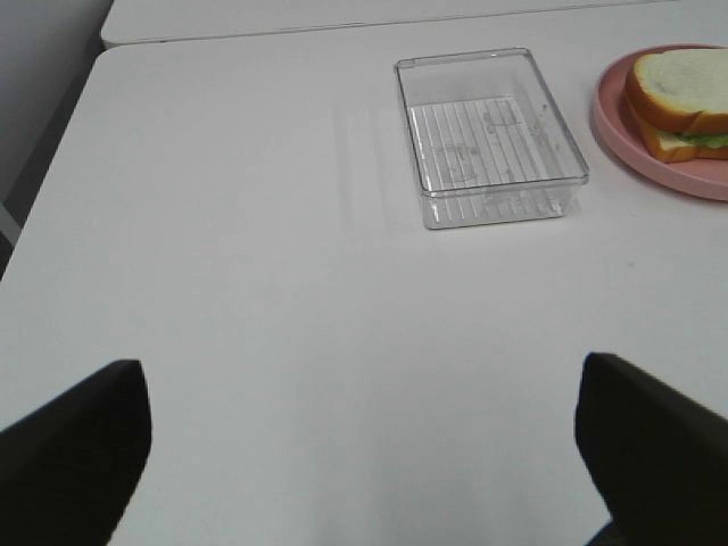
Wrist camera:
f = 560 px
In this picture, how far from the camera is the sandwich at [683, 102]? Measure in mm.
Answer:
~479 millimeters
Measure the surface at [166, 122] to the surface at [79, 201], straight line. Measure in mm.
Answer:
~126 millimeters
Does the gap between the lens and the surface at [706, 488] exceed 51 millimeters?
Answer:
yep
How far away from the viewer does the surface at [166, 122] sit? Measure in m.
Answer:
~0.587 meters
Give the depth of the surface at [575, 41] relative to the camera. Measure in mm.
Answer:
~648 millimeters
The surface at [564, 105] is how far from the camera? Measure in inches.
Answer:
~22.6 inches
